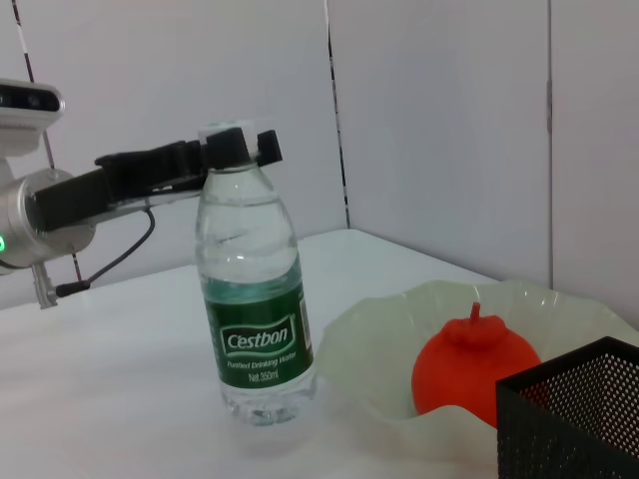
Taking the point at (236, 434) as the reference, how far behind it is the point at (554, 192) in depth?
15.9 cm
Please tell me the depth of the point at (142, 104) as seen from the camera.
80.6 cm
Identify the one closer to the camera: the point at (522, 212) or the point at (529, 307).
the point at (529, 307)
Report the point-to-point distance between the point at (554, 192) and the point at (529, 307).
15.6 cm
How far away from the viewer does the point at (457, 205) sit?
73.3 cm
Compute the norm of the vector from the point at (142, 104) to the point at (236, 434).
51.9 cm
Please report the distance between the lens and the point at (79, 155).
78.7 cm
